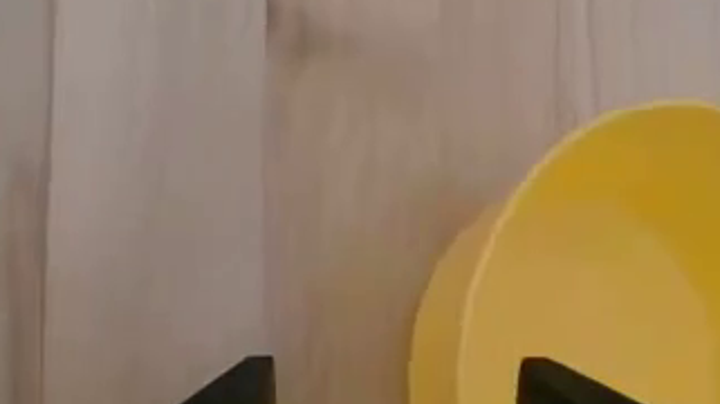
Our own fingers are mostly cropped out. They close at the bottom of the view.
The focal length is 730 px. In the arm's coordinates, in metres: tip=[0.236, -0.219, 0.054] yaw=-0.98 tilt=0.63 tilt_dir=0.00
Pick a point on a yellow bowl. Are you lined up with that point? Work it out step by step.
Yellow bowl: pixel (671, 265)
Spot straight below the gripper: (266, 392)
Offset right in the picture ≈ 0.120 m
Offset up in the picture ≈ 0.036 m
Picture right, in the arm's axes = (cos(yaw), sin(yaw)) = (cos(-0.98), sin(-0.98)) = (0.557, -0.830)
Picture up, in the arm's axes = (-sin(yaw), cos(yaw)) = (0.830, 0.557)
Move = offset right × picture right + offset up × picture up = 0.120 × (0.557, -0.830) + 0.036 × (0.830, 0.557) = (0.097, -0.080) m
New position = tip + move = (0.236, -0.219) + (0.097, -0.080) = (0.333, -0.299) m
Length of the move = √(0.097² + (-0.080)²) = 0.126 m
Lined up (within 0.02 m)? 0.126 ≥ 0.02, so no
